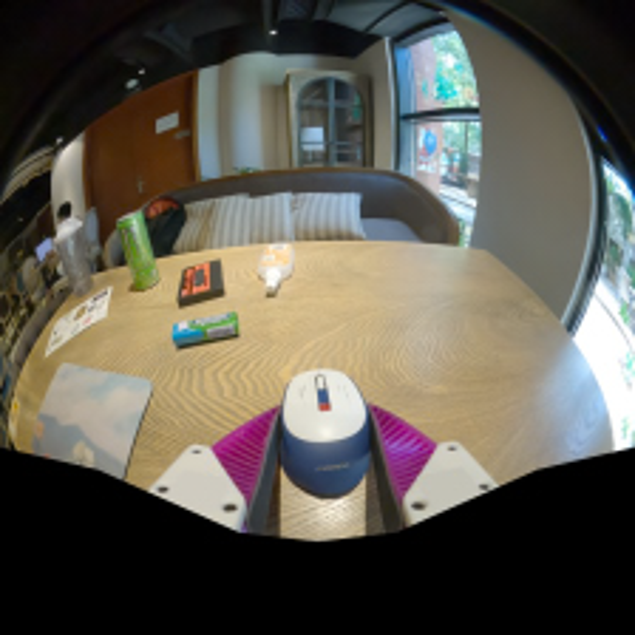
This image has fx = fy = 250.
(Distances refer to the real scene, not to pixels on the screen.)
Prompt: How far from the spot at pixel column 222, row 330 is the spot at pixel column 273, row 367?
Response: It comes to 0.081 meters.

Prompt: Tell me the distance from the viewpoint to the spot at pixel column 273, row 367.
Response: It's roughly 0.264 meters from the lens.

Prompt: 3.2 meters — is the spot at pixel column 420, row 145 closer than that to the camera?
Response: yes

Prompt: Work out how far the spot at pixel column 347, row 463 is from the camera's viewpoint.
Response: The depth is 0.119 meters.

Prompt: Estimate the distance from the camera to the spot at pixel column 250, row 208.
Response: That's 1.147 meters.

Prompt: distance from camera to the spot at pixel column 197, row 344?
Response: 0.293 meters.

